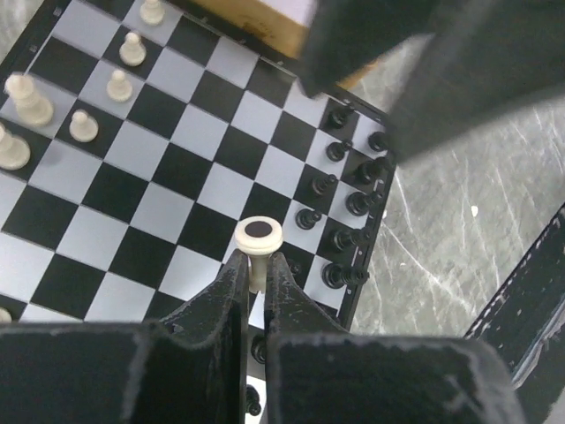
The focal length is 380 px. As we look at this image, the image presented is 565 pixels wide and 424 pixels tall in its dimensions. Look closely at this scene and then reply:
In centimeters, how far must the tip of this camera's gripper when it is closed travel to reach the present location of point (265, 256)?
1.4

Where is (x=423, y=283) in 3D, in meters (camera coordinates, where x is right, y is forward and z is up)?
(0.124, 0.335, -0.063)

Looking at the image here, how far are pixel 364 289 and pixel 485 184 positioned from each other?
179 mm

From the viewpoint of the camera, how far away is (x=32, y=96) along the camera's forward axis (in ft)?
0.676

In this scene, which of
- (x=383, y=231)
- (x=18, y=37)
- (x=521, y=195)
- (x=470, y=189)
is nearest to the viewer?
(x=18, y=37)

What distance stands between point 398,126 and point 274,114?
0.740ft

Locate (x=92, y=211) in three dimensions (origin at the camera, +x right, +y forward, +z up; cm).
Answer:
(-11.9, 23.5, 0.0)

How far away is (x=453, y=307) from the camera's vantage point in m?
0.343

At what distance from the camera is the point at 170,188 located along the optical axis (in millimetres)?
255

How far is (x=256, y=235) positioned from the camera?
136mm

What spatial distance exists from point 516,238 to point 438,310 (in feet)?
0.411

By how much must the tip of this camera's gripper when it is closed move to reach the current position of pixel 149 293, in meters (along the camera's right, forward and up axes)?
(-0.076, 0.090, -0.033)

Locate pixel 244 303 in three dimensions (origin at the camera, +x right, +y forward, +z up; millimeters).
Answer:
(-9, 94, -22)

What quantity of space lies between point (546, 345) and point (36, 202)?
17.72 inches

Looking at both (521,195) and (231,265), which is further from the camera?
(521,195)

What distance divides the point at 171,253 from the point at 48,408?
0.736 feet

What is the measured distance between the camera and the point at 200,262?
25.4 centimetres

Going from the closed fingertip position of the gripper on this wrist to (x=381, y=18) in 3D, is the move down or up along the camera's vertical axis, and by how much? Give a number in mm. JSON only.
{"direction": "up", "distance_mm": 76}

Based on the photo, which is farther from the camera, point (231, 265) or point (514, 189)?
point (514, 189)

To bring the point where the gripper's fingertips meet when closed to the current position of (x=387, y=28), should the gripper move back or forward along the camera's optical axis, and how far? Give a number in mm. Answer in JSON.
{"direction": "back", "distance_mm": 34}

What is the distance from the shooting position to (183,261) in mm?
250

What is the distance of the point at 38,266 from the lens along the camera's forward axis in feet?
0.722

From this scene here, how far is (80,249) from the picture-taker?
229 millimetres

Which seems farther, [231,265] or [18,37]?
[18,37]

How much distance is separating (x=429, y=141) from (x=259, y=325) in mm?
53

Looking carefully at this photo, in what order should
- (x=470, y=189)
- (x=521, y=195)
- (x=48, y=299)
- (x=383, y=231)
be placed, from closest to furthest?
1. (x=48, y=299)
2. (x=383, y=231)
3. (x=470, y=189)
4. (x=521, y=195)

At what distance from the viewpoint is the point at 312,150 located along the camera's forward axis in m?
0.299
